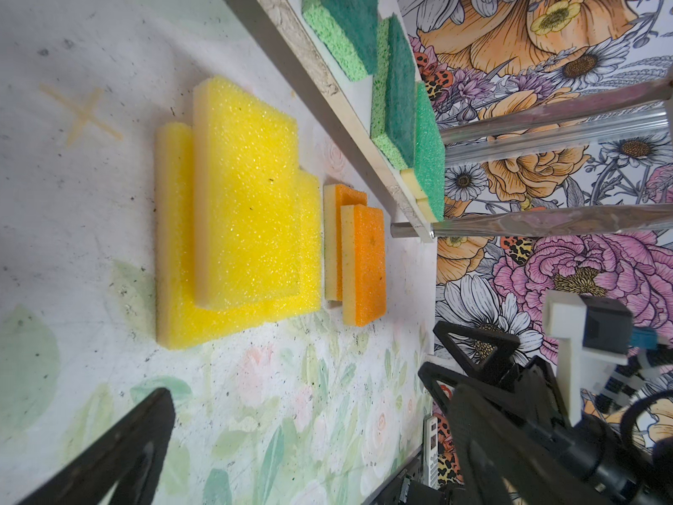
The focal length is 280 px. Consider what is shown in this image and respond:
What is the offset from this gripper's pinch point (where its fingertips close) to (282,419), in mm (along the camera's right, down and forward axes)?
(-39, 87, 151)

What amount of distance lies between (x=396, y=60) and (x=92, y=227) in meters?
0.27

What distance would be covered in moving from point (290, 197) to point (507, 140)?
2.851 ft

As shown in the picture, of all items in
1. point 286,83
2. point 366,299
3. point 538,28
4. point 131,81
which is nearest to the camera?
point 131,81

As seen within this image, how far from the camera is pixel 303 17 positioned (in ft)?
0.54

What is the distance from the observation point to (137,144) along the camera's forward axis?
14.3 cm

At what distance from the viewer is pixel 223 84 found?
144mm

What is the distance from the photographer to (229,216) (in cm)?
14.5

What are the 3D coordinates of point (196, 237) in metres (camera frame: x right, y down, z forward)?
(-0.074, -0.008, 0.144)

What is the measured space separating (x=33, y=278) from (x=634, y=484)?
1.286ft

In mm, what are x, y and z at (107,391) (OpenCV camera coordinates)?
(-113, 64, 132)

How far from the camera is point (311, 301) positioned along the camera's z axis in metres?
0.24

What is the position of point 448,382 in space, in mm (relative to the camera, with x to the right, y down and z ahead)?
(94, 104, 255)

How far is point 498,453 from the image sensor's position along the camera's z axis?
0.256ft

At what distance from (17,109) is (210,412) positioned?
0.18 metres

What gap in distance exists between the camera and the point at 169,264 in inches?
5.67

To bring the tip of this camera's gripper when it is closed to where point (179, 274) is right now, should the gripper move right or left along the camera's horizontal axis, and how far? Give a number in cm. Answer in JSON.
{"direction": "left", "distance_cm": 7.5}

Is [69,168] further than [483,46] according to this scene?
No

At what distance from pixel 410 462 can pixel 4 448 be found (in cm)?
60.6

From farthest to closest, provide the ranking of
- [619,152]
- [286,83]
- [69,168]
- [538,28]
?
[619,152] > [538,28] > [286,83] > [69,168]

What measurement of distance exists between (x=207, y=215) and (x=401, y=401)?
50.4 cm

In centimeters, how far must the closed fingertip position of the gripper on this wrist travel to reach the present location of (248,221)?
9.8

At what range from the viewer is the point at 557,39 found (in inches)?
22.09

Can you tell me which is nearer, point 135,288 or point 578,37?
point 135,288

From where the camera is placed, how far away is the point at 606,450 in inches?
9.32

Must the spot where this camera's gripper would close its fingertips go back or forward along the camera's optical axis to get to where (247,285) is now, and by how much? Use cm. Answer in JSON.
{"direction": "forward", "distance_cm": 5.9}
